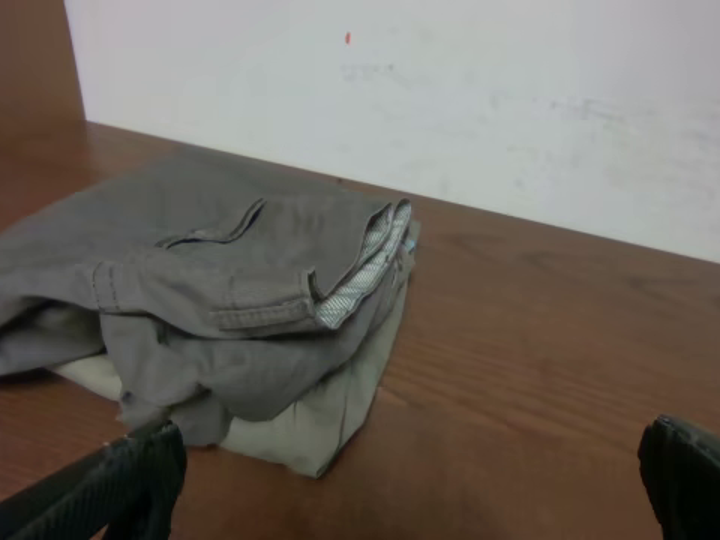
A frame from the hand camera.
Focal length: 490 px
If the hand keeps moving straight where it points, how far until the fingertips are level with the fabric near x=189, y=260 in cm?
about 16.7 cm
Where's the fabric near x=189, y=260 relative to the claw, left or right?
left
